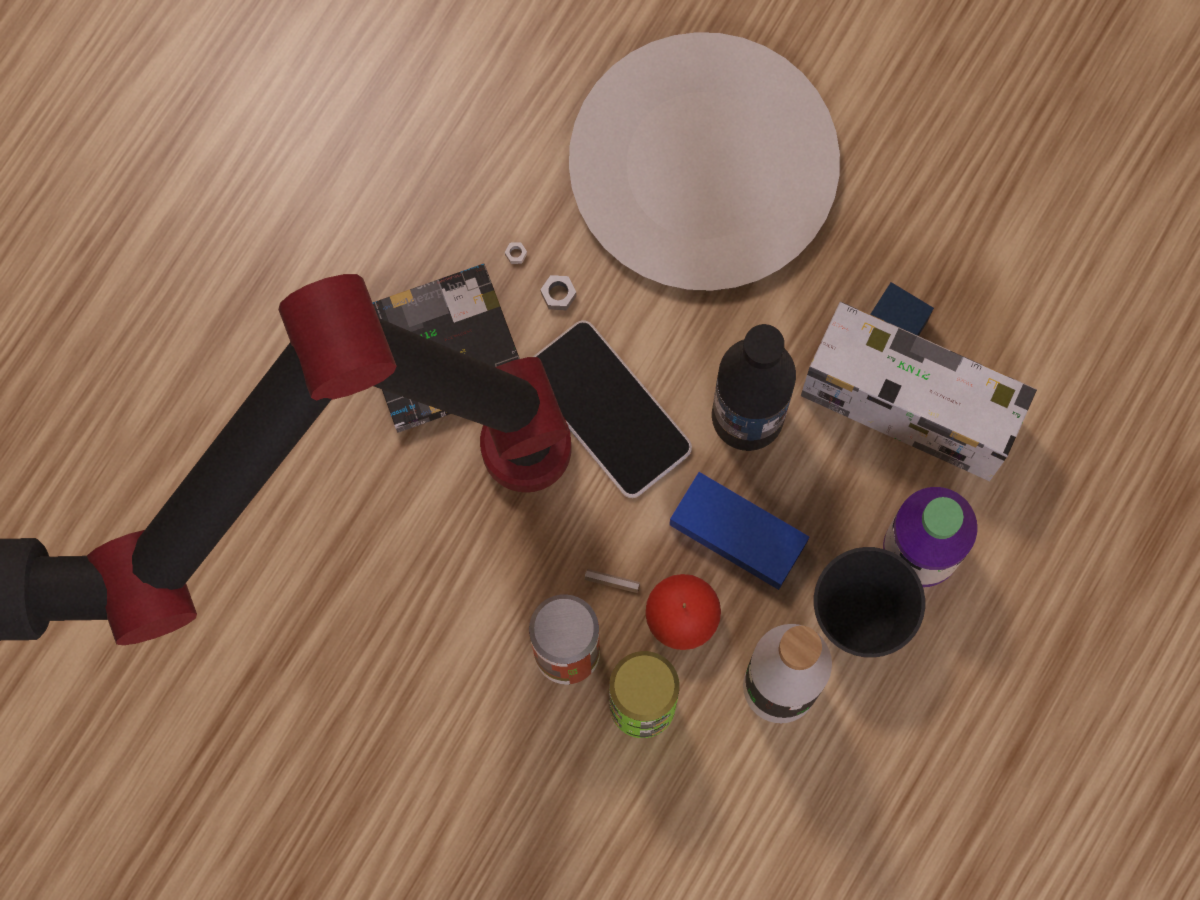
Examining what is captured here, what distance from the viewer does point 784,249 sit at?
6.890 feet

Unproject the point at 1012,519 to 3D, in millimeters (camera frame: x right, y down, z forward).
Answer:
(336, 57, 2066)

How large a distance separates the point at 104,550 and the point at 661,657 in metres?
0.456

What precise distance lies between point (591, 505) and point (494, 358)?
0.473 feet

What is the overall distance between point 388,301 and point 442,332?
52mm

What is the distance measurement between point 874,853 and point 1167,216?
58.7 centimetres

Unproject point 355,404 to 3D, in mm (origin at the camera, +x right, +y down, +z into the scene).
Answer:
(-202, -38, 2089)

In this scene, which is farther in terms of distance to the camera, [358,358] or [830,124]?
[830,124]

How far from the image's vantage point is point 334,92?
214.8 cm

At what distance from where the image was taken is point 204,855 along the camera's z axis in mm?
2011

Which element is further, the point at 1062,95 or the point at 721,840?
the point at 1062,95

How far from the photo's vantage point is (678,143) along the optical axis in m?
2.132

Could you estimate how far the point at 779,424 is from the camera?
2028 mm

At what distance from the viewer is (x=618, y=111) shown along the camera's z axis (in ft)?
6.992

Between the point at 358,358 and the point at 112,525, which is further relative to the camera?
the point at 112,525

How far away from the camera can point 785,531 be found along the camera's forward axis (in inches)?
80.17

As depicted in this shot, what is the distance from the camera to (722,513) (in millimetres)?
2040
